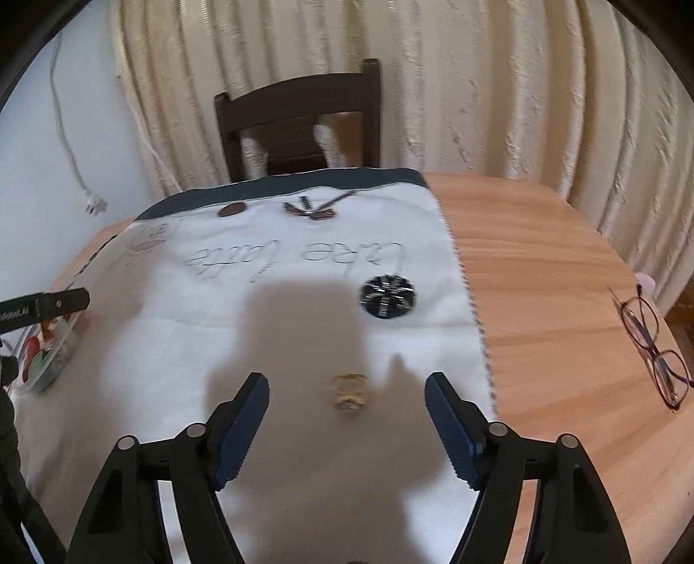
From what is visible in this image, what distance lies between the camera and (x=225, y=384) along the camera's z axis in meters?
0.166

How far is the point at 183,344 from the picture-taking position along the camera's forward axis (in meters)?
0.194

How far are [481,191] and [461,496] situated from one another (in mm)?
412

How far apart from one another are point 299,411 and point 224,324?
4.08 inches

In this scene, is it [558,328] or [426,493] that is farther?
[558,328]

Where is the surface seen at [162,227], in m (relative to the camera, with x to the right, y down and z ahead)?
(-0.332, -0.139, 0.378)

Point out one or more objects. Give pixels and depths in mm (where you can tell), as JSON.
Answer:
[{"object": "gold ring", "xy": [349, 393]}, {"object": "white cloth", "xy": [282, 330], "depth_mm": 196}]

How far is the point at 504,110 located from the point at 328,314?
0.597 metres

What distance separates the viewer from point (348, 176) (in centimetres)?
39.9

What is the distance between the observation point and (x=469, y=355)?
165mm

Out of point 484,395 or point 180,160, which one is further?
point 180,160

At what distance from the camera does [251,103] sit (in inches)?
17.71

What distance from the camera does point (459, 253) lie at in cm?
24.5

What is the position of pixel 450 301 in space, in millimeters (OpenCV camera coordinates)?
(80, -3, 199)

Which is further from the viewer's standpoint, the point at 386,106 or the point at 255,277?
the point at 386,106

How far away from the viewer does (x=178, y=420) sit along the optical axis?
146 millimetres

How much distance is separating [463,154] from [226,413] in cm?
71.2

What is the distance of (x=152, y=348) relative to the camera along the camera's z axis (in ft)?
0.633
